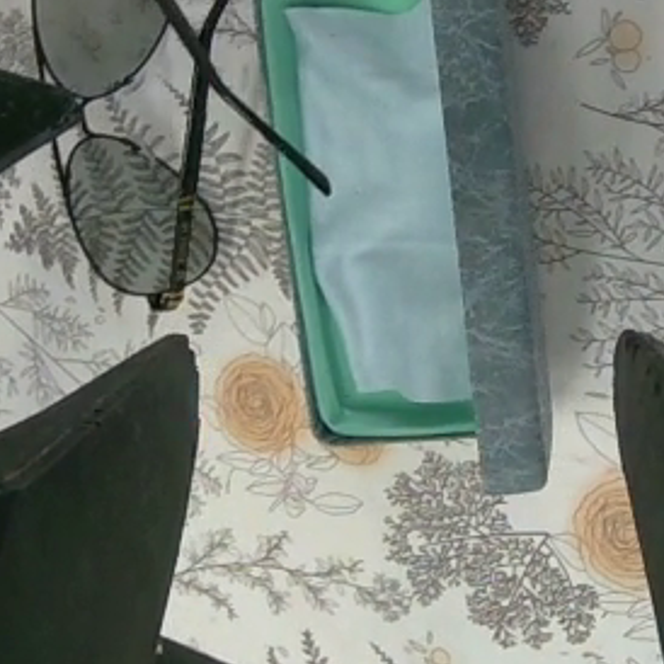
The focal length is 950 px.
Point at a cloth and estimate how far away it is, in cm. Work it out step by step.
Position in the image: (384, 233)
Opposite edges: (358, 11), (401, 394)
Size in the image = √((401 - 358)² + (394 - 11)²) = 385 px
Physical size ≈ 13.5 cm
Depth = focal length · physical size / size in the image = 950 · 13.5 / 385 = 33.3 cm
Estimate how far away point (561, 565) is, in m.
0.330
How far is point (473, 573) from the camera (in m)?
0.343
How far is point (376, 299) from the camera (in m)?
0.342
